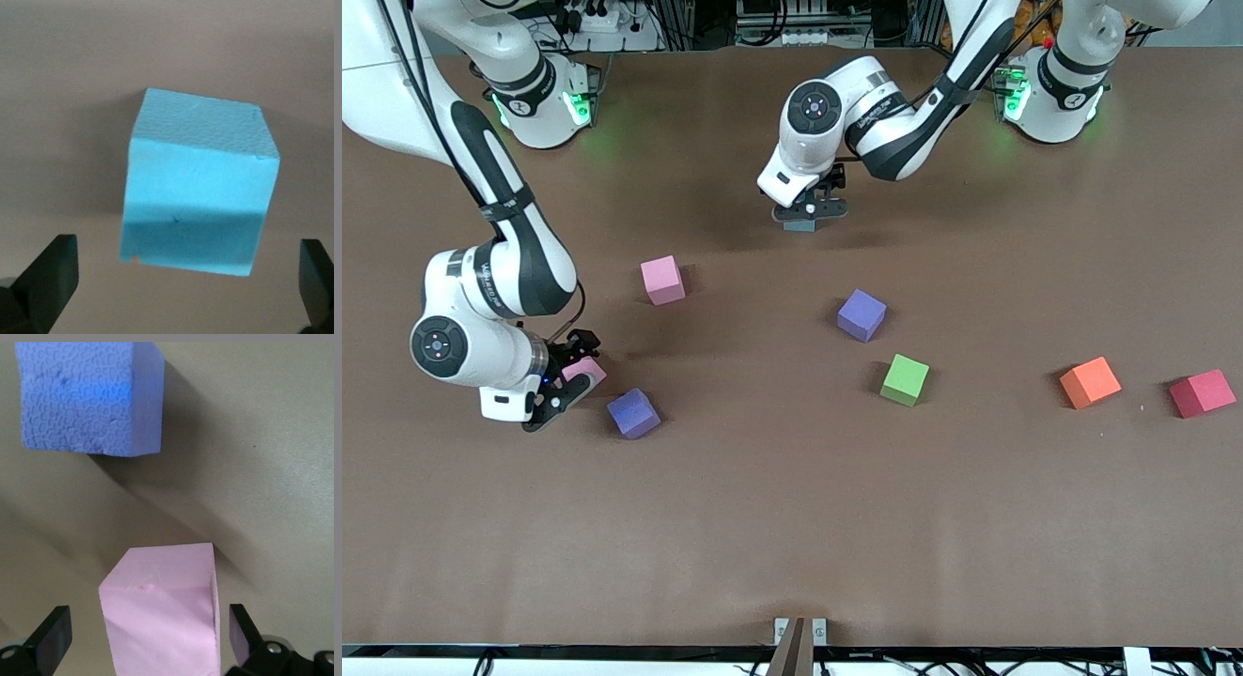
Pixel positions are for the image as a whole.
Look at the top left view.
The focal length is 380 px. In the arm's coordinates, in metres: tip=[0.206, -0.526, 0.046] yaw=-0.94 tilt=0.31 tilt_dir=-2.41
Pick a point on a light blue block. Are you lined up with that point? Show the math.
Light blue block: pixel (199, 183)
Where the gripper would land: (189, 256)
Offset right in the image ≈ 0.006 m
Offset up in the image ≈ 0.041 m
Image right, in the arm's axes = (cos(yaw), sin(yaw)) = (cos(-0.94), sin(-0.94)) = (0.590, -0.808)
Image up, in the arm's axes = (-sin(yaw), cos(yaw)) = (0.808, 0.590)
Move = offset right × image right + offset up × image up = 0.006 × (0.590, -0.808) + 0.041 × (0.808, 0.590) = (0.037, 0.019) m
Target = tip + move = (0.206, -0.526) + (0.037, 0.019) = (0.243, -0.507) m
Distance to move = √(0.037² + 0.019²) = 0.042 m
Lined up (within 0.02 m)? 0.042 ≥ 0.02, so no
